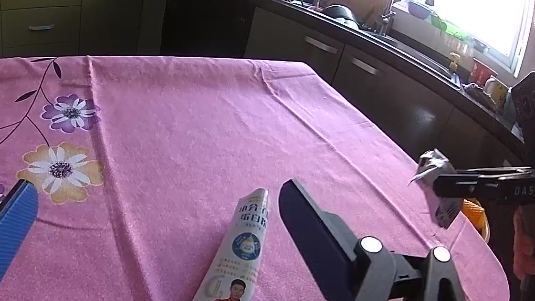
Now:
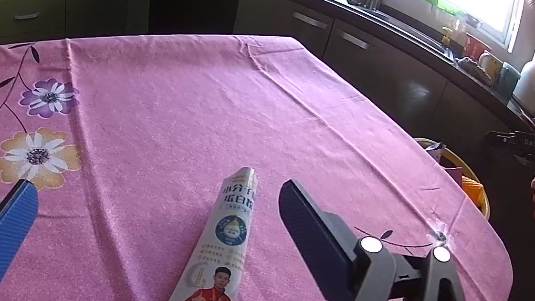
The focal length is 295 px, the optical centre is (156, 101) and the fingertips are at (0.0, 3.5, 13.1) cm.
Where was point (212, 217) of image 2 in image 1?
[228, 234]
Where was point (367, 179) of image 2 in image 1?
[372, 203]
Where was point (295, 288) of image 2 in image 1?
out of view
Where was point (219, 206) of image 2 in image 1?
[235, 224]
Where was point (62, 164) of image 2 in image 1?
[85, 179]
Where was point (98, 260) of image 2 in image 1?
[120, 271]
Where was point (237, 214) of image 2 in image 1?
[252, 231]
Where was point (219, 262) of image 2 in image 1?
[235, 275]
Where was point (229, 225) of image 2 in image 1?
[245, 242]
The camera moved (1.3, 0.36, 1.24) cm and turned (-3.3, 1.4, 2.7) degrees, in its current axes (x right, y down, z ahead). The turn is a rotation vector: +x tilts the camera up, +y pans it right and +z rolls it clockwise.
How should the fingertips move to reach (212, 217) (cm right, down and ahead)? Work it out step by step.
Match in image 1: (228, 234)
Lens distortion: too large to triangulate
Depth ≈ 16.8 cm
Right of the camera ≈ 3.4 cm
Down from the camera ≈ 7.1 cm
From the fingertips = (right, down, depth) − fingertips = (3.4, 7.1, 16.8) − (0.0, 3.5, 13.1) = (3.4, 3.6, 3.7) cm
If I closed now, would that point be between the fingertips? no
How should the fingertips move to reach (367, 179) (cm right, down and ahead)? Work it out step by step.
Match in image 1: (372, 203)
Lens distortion: too large to triangulate
Depth ≈ 23.2 cm
Right of the camera ≈ 21.2 cm
Down from the camera ≈ 7.8 cm
From the fingertips = (right, down, depth) − fingertips = (21.2, 7.8, 23.2) − (0.0, 3.5, 13.1) = (21.2, 4.3, 10.1) cm
If I closed now, would that point be between the fingertips? no
